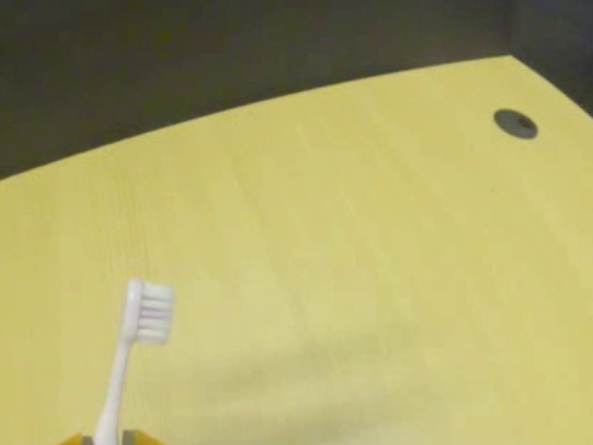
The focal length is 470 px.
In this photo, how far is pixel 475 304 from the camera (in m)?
0.362

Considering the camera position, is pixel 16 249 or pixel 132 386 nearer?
pixel 132 386

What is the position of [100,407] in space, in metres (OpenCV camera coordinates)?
(-0.139, 0.158, 0.302)

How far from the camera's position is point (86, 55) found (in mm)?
439

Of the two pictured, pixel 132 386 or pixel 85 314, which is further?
pixel 85 314

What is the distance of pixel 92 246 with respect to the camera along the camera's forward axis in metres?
0.426

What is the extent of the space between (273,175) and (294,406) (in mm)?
261

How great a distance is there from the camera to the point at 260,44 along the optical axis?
510mm

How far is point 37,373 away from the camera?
0.319 m

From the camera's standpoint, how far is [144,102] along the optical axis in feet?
1.703

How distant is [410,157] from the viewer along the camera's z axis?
487 mm

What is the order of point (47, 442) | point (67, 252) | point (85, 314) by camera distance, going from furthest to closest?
point (67, 252)
point (85, 314)
point (47, 442)

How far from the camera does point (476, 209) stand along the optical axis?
1.418 ft

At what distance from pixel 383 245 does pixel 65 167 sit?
38.6cm

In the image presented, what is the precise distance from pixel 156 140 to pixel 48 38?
190 millimetres

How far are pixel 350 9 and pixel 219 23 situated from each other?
0.529ft

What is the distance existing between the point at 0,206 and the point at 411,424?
1.682ft

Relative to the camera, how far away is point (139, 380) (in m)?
0.321

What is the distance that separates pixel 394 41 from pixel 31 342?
1.895ft

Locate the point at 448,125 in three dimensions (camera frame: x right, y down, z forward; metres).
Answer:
(0.189, -0.130, 0.526)

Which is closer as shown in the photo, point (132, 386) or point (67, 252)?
point (132, 386)

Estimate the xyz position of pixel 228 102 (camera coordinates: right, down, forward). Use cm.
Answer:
(-7.4, -16.8, 56.1)

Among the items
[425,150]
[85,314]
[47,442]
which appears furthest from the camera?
[425,150]
